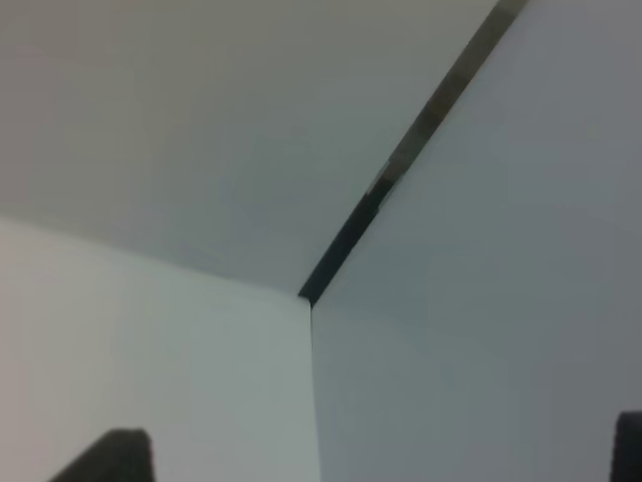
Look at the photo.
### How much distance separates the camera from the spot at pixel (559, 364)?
46.8 cm

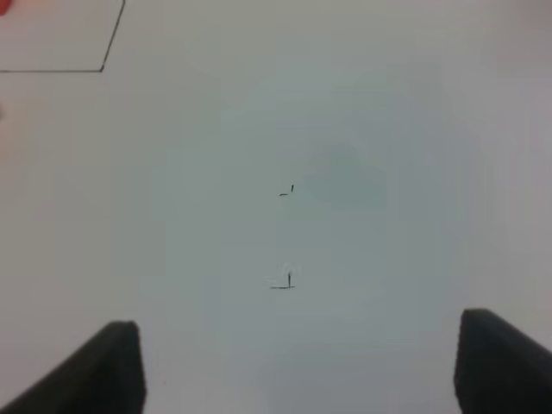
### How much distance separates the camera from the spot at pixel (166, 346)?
35.6 cm

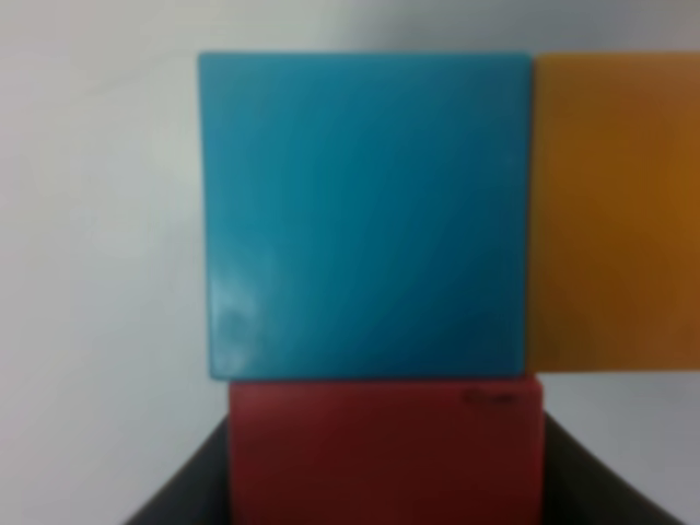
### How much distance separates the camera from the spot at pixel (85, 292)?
22.8 cm

